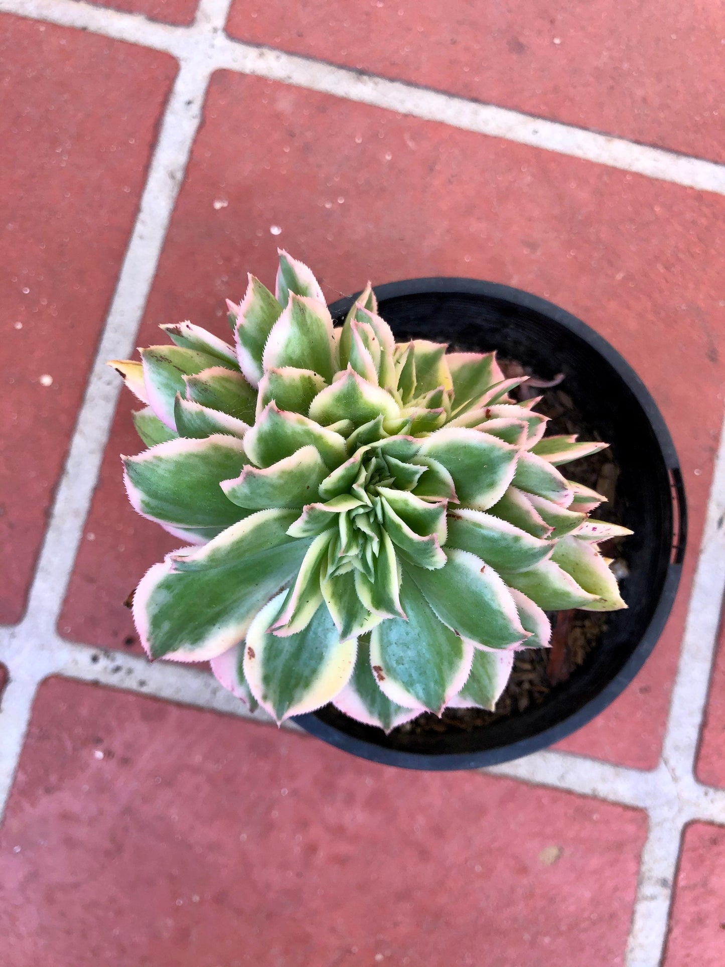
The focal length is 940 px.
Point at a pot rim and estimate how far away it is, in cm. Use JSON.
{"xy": [671, 570], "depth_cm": 34.2}
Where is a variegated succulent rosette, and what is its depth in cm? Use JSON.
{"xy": [351, 511], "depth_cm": 26.2}
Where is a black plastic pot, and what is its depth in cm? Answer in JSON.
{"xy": [636, 507], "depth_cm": 36.9}
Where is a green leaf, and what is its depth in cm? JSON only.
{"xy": [209, 602], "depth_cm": 27.6}
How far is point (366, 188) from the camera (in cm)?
42.5
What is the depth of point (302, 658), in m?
0.281
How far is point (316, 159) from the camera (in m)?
0.424
